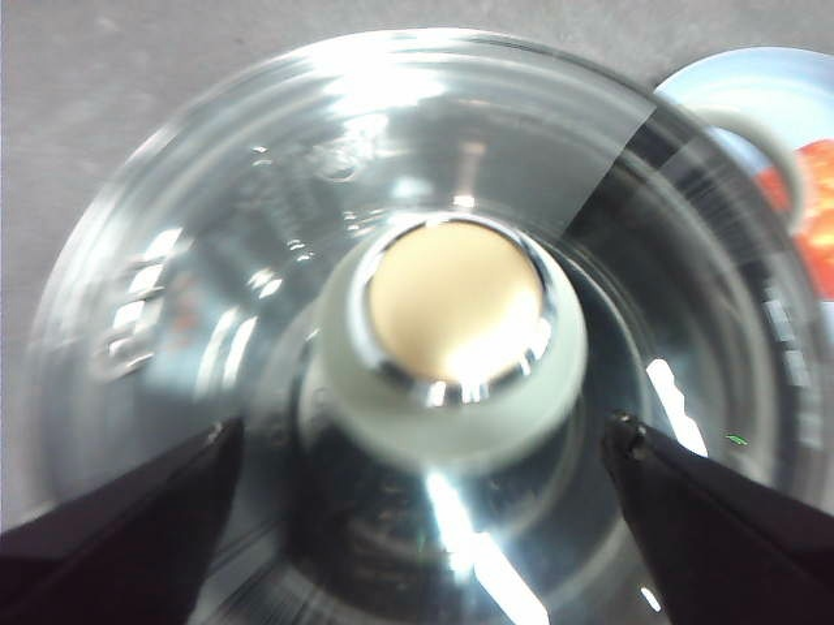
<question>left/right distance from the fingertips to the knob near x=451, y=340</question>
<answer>right 0.005 metres</answer>
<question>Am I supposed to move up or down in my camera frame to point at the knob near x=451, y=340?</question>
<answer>up</answer>
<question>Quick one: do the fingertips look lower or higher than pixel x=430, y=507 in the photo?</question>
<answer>higher</answer>
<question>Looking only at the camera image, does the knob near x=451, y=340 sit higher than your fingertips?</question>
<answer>yes</answer>
